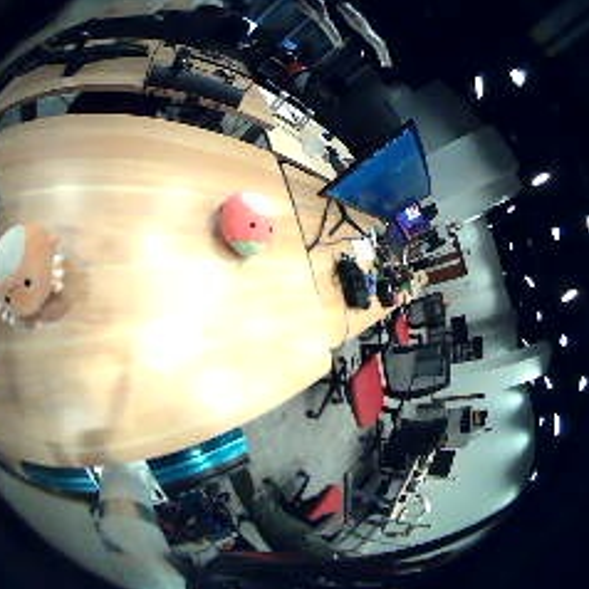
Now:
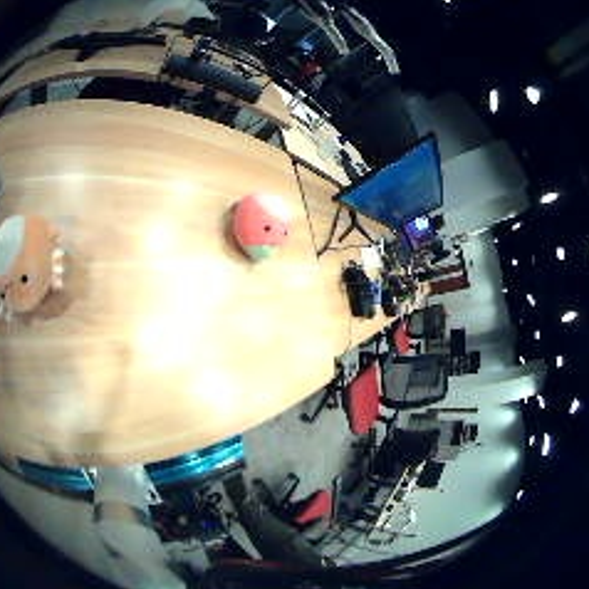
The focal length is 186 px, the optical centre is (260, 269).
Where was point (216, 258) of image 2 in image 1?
[208, 258]
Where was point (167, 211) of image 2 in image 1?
[158, 216]
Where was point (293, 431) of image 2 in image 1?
[299, 429]
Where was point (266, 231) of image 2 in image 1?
[251, 228]
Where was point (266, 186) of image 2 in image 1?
[249, 185]
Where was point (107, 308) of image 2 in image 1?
[107, 309]
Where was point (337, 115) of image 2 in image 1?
[322, 112]
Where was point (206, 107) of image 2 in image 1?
[191, 114]
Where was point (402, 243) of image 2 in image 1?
[394, 234]
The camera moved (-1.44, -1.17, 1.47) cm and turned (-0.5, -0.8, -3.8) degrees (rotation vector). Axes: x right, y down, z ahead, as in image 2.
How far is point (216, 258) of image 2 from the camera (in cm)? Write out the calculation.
Same point in image 1: (208, 258)
Lens distortion: small
Without the rotation = (208, 258) rotated by (0.5, 0.8, 3.8) degrees = (212, 253)
Disparity in y = 253 - 258 = -5 px, too small to triangulate
Depth by eye: about 34.1 cm
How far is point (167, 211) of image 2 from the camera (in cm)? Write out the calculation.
Same point in image 1: (158, 216)
Lens distortion: too large to triangulate
Depth by eye: about 30.5 cm
